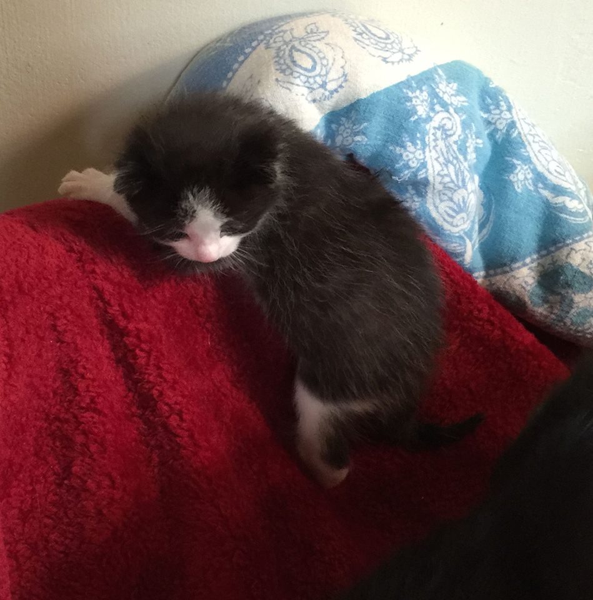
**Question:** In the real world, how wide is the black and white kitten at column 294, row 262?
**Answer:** 0.053m

